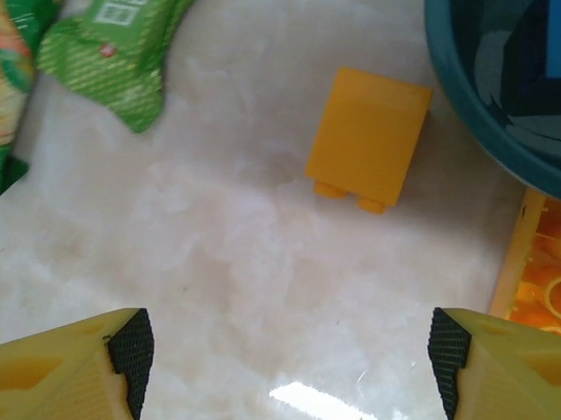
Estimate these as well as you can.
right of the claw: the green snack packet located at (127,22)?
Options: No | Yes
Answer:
No
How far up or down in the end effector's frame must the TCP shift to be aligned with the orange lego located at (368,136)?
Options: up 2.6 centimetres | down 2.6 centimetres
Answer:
up 2.6 centimetres
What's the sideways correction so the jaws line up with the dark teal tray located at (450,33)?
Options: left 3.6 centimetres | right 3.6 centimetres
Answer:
right 3.6 centimetres
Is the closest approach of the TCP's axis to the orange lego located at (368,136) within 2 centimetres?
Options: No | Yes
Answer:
No
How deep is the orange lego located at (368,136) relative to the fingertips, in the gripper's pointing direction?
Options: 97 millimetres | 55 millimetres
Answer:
55 millimetres
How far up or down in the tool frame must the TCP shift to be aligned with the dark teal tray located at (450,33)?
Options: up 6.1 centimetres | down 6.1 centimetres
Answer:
up 6.1 centimetres
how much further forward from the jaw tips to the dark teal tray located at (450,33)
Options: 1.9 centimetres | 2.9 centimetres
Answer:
2.9 centimetres
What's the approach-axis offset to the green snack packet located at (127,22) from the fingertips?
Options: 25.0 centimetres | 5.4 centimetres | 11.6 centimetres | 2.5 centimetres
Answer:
11.6 centimetres
